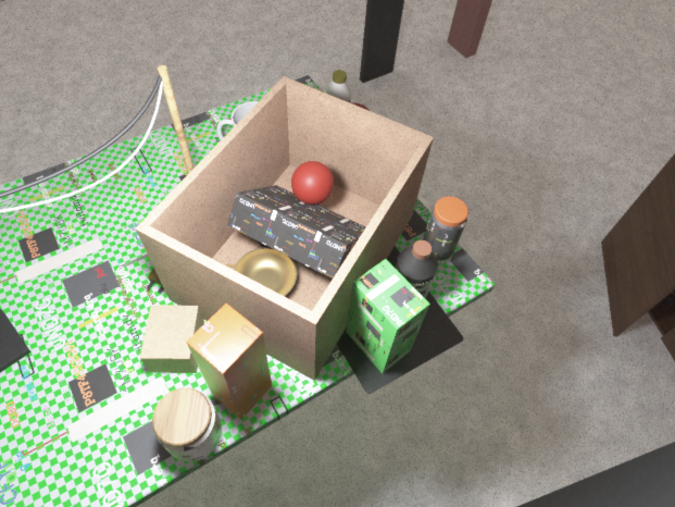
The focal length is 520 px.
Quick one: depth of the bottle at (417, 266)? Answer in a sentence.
The bottle at (417, 266) sits 84.6 centimetres from the camera.

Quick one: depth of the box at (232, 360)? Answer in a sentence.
The box at (232, 360) sits 65.2 centimetres from the camera.

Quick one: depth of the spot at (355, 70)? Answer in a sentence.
The spot at (355, 70) sits 269.4 centimetres from the camera.

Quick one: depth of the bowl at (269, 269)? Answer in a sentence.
The bowl at (269, 269) sits 96.4 centimetres from the camera.

